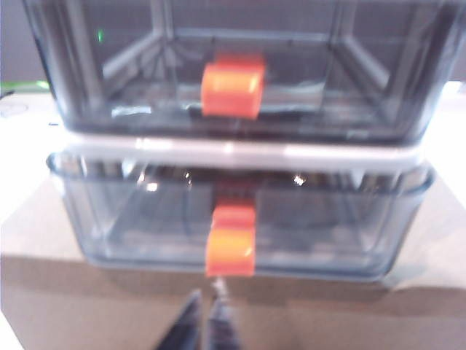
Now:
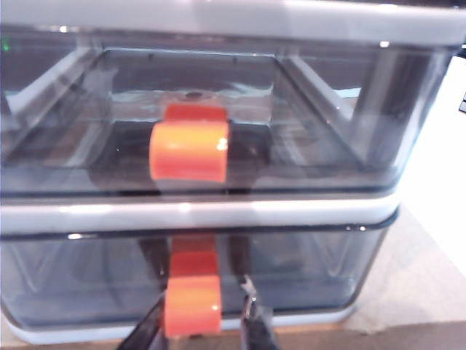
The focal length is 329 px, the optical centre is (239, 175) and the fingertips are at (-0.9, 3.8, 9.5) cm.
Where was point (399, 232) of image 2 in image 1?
[436, 208]
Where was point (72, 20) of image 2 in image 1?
out of view
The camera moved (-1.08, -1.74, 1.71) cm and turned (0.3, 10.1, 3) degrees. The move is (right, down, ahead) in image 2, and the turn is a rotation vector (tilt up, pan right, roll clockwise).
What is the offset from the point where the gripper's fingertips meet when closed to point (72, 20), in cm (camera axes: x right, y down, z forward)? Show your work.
In image 1: out of view, so can't triangulate
Depth ≈ 7.8 cm
Right of the camera = (x - centre x) · depth / focal length = (72 - 239) · 7.8 / 329 = -4.0 cm
Down from the camera = (y - centre y) · depth / focal length = (20 - 175) · 7.8 / 329 = -3.7 cm
From the fingertips = (right, down, depth) - fingertips = (-4.0, -3.7, 7.8) - (-0.9, 3.8, 9.5) = (-3.1, -7.5, -1.7) cm
Is that point where the fingertips would close? no
